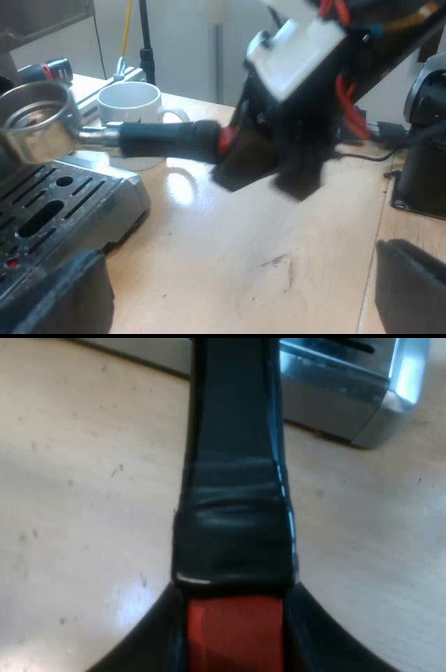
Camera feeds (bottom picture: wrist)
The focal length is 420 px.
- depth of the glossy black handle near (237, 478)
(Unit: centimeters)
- around 9.6 centimeters
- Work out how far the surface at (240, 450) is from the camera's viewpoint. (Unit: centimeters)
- around 9.8 centimeters
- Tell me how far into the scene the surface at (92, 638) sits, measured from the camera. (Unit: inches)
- around 10.0 inches
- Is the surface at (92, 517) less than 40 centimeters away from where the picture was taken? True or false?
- true
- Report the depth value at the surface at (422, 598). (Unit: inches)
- around 11.1 inches
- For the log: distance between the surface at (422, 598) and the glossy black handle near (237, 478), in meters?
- around 0.234 meters
